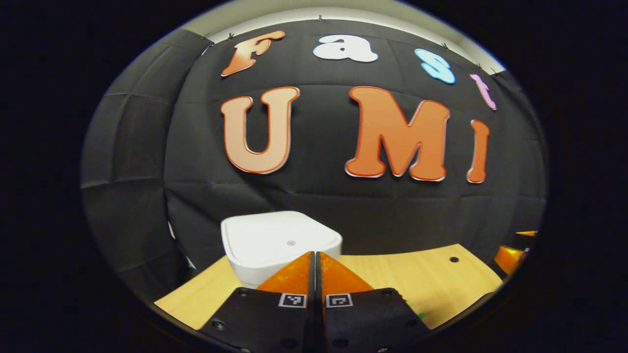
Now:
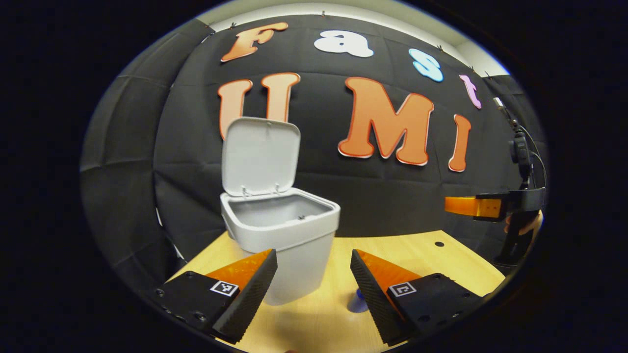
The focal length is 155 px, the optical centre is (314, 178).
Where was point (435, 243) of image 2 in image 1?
[450, 258]
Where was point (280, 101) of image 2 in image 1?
[281, 119]
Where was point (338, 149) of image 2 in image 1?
[346, 169]
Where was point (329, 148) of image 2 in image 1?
[336, 168]
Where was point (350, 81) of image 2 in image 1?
[355, 91]
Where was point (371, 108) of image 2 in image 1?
[380, 121]
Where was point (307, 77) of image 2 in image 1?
[308, 89]
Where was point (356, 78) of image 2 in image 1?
[361, 87]
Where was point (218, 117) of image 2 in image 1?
[222, 136]
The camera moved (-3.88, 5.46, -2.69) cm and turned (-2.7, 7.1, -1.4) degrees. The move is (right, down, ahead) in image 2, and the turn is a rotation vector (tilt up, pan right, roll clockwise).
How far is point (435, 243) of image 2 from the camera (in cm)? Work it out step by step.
In image 1: (450, 258)
Lens distortion: too large to triangulate
Depth ~ 49.2 cm
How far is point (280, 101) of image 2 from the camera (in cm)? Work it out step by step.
In image 1: (281, 119)
Lens distortion: too large to triangulate
Depth ~ 45.2 cm
